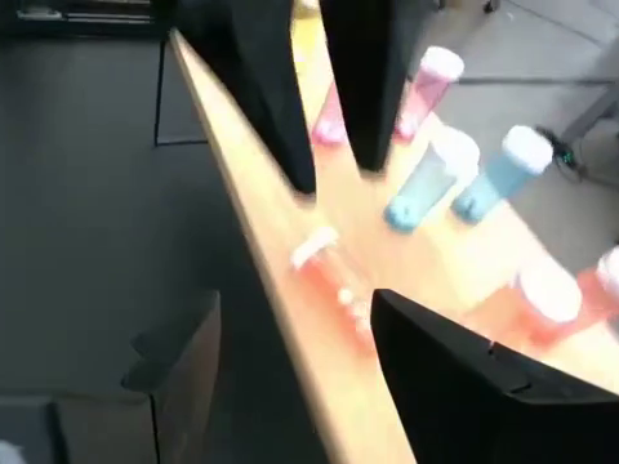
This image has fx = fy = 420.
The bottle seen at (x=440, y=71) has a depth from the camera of 27.4 centimeters.
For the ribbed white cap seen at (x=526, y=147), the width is 2.8 centimeters.
